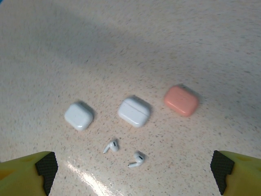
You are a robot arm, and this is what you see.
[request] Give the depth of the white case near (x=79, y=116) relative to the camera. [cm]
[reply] 32.3
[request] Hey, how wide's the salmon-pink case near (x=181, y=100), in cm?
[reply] 5.9
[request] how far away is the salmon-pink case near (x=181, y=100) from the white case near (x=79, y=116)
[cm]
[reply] 20.1
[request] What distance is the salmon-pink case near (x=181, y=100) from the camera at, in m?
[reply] 0.287
